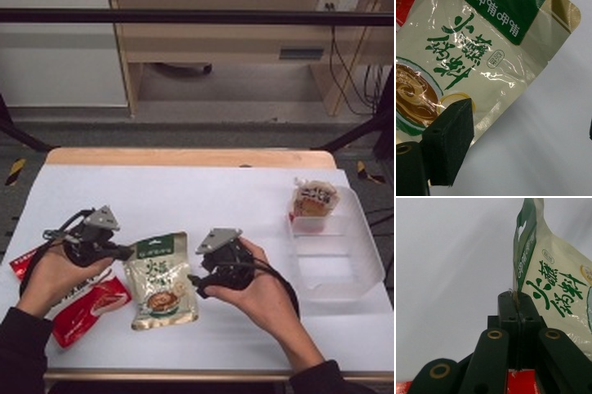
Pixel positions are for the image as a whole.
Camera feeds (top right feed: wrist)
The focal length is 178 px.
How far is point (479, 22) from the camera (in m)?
0.15
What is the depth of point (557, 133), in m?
0.17
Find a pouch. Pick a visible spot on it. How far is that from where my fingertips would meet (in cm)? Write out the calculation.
Where the fingertips would meet: pixel (531, 108), depth ≈ 11.2 cm
Pouch: pixel (467, 61), depth ≈ 14.7 cm
Forward = object depth - fingertip depth = 14.7 - 11.2 = 3.5 cm
Right of the fingertips ≈ -5.0 cm
Down from the fingertips ≈ -3.7 cm
Straight-line distance = √(forward² + right² + down²) = √(3.5² + (-5.0)² + (-3.7)²) = 7.1 cm
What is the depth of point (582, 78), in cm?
20.5
